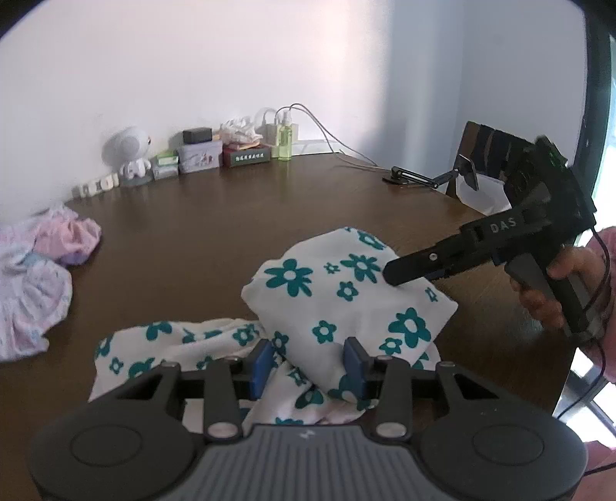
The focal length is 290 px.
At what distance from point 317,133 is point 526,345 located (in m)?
0.782

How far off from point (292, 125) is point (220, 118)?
0.620ft

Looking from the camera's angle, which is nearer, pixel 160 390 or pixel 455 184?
pixel 160 390

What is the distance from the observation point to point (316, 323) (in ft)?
0.574

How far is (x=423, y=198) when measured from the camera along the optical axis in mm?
515

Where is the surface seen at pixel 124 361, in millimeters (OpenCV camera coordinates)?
(-128, 59, 164)

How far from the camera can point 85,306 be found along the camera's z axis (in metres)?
0.229

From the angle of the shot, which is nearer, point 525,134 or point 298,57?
point 298,57

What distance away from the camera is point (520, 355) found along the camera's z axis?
0.209 m

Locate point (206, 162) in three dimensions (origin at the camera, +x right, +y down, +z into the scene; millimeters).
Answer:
(-236, -268, 594)

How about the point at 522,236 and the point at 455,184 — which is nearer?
the point at 522,236

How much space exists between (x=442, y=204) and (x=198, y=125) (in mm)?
597

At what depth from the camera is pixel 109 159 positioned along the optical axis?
1.697 feet

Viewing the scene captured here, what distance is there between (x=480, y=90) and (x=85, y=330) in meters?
1.476

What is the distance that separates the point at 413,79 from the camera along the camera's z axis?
0.826m

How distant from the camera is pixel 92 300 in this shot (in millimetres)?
238

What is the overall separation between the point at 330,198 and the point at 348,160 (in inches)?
12.10

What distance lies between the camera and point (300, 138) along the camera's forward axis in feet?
2.496

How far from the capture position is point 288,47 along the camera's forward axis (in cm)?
58.5

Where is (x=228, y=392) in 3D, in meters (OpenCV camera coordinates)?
(-0.023, 0.033, 0.076)

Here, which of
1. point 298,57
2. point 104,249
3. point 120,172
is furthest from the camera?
point 298,57

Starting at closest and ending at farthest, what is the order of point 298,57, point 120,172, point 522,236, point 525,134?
point 522,236 → point 120,172 → point 298,57 → point 525,134

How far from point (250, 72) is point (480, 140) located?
769 millimetres
